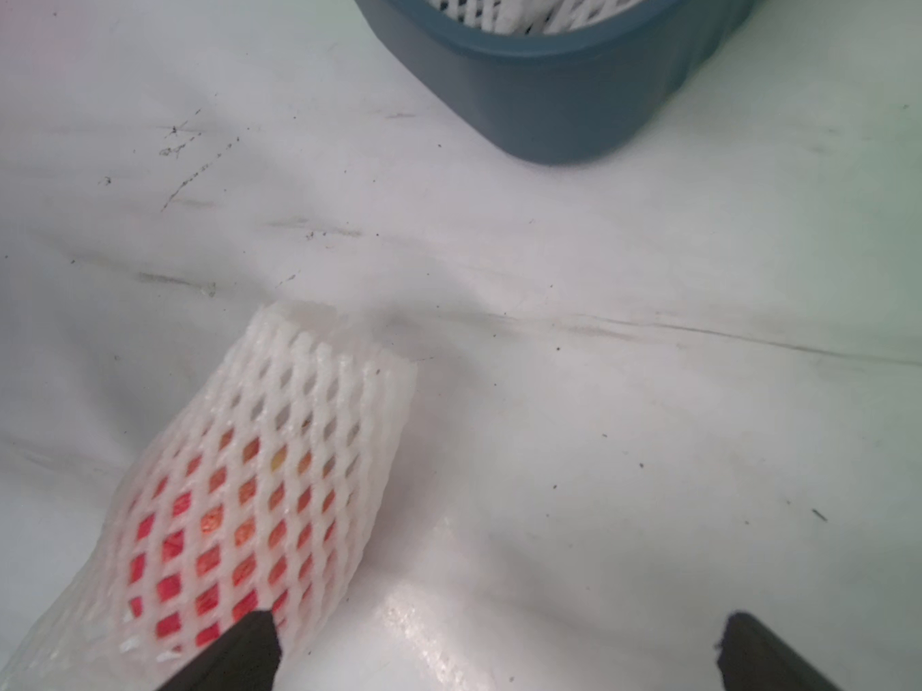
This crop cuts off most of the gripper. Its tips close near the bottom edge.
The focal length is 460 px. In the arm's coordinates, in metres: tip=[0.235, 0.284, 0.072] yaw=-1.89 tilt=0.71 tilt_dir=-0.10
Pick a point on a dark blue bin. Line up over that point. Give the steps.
Dark blue bin: pixel (555, 95)
Where the gripper would land: (534, 592)
Error right in the picture ≈ 0.013 m
Error up in the picture ≈ 0.135 m
Picture right, in the arm's axes = (cos(yaw), sin(yaw)) = (cos(-1.89), sin(-1.89)) = (-0.314, -0.949)
Picture up, in the arm's axes = (-sin(yaw), cos(yaw)) = (0.949, -0.314)
Move = error right × picture right + error up × picture up = 0.013 × (-0.314, -0.949) + 0.135 × (0.949, -0.314) = (0.124, -0.055) m
Goal = tip + move = (0.235, 0.284) + (0.124, -0.055) = (0.359, 0.229) m
Distance to move = √(0.124² + (-0.055)²) = 0.136 m
Lined up already (within 0.02 m)? 0.136 ≥ 0.02, so no
